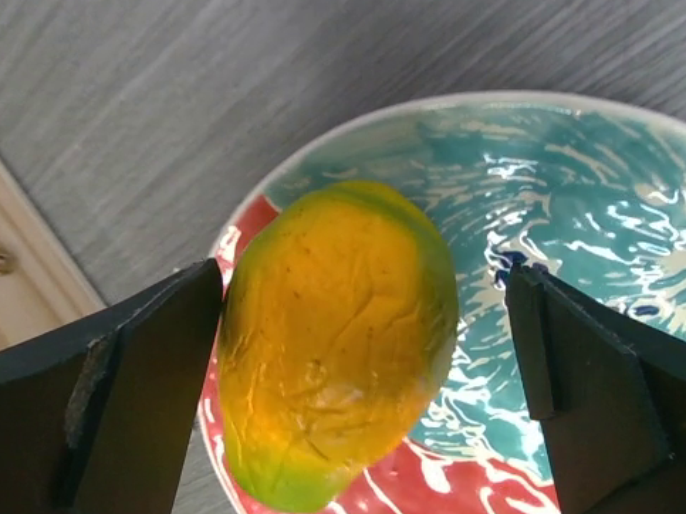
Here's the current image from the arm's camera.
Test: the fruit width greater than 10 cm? no
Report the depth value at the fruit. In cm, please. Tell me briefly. 12.2 cm.
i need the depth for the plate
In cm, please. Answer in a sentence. I'd say 14.3 cm.
